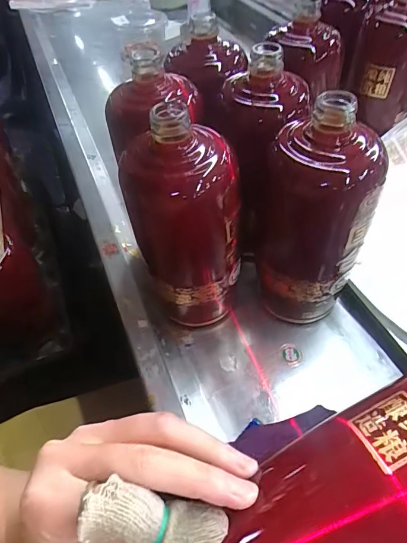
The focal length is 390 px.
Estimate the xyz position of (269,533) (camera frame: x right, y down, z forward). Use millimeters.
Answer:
(28, 114, 169)

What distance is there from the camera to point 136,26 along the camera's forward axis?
31.78 inches

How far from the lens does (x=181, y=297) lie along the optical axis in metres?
0.314

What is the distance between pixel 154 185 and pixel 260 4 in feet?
3.144

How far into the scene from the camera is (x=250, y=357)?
33.8 centimetres

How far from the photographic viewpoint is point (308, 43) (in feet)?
1.242

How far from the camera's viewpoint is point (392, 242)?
1.339 feet

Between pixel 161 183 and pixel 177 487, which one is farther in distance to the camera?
pixel 161 183

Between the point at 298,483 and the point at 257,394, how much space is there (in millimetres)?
139

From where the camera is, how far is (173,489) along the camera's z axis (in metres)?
0.178

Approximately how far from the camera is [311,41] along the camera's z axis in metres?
0.379

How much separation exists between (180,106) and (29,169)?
746 mm

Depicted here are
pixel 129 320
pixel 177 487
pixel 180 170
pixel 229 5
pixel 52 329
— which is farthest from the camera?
pixel 229 5

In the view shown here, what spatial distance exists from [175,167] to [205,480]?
0.173 meters

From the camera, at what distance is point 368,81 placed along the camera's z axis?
0.448 metres

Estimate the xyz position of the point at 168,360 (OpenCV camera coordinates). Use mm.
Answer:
(-31, 78, 339)

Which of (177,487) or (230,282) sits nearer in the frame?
(177,487)

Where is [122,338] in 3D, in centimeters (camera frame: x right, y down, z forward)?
(-12.6, 10.5, 60.2)

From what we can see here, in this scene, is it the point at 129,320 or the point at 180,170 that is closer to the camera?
the point at 180,170

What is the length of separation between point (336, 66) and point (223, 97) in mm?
152

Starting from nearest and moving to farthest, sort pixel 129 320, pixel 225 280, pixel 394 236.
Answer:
pixel 225 280, pixel 129 320, pixel 394 236

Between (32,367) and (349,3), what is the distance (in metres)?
0.638

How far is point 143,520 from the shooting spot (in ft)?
0.547
